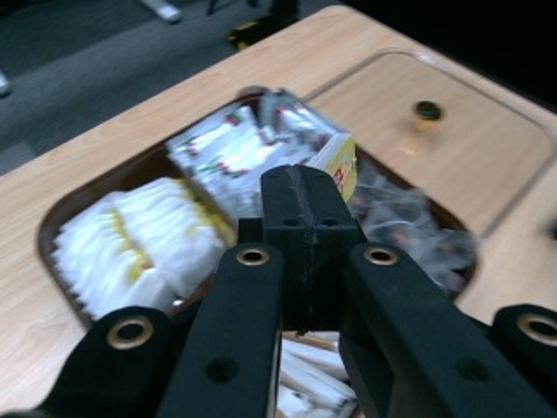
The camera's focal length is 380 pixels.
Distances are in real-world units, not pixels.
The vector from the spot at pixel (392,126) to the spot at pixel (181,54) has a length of 146.2 centimeters.
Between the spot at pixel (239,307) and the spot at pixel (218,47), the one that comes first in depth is the spot at pixel (239,307).
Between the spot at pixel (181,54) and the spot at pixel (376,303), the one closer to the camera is the spot at pixel (376,303).
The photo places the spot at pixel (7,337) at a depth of 28.8 centimeters.
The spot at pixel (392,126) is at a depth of 43.6 centimeters.
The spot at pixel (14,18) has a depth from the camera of 177.5 centimeters.
